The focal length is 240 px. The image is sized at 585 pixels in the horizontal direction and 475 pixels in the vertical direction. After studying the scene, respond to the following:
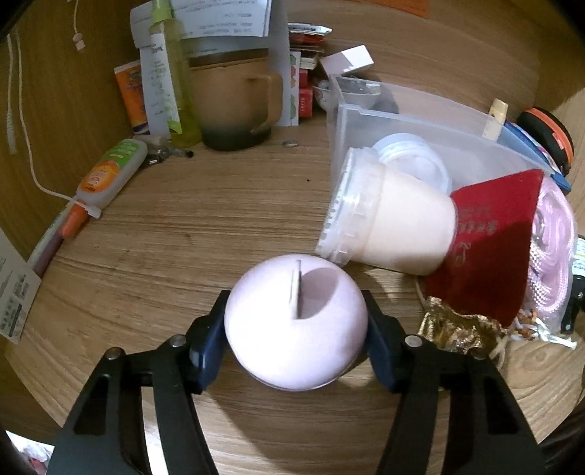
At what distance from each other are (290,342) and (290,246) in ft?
0.274

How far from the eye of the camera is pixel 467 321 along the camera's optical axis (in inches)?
3.20

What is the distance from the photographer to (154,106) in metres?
0.251

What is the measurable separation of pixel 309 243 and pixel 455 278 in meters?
0.095

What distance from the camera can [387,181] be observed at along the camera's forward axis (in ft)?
0.338

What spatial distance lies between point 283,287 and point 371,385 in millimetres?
68

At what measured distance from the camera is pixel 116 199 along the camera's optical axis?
0.198 m

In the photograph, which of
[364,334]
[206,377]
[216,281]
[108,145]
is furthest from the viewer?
[108,145]

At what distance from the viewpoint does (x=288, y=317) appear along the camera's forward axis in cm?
8.3

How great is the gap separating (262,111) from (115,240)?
0.191 metres

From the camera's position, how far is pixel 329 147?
0.837ft

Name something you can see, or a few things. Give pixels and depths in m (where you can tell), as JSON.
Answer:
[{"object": "clear container", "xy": [418, 114]}, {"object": "cream jar", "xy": [395, 221], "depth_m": 0.102}, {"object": "white tub", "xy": [414, 164], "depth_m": 0.135}, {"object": "cluttered wooden desk", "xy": [150, 233], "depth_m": 0.165}, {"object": "brown mug", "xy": [234, 106], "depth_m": 0.207}, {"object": "orange-labelled tube", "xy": [111, 172], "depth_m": 0.193}]

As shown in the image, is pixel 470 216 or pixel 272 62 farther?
pixel 272 62

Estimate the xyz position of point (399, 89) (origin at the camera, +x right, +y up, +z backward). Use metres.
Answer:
(0.139, 0.193, -0.239)

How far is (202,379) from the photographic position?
65mm

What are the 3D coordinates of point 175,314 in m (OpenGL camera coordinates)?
(-0.069, -0.045, -0.121)

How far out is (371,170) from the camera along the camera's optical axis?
4.07 inches

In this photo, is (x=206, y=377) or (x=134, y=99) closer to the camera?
(x=206, y=377)
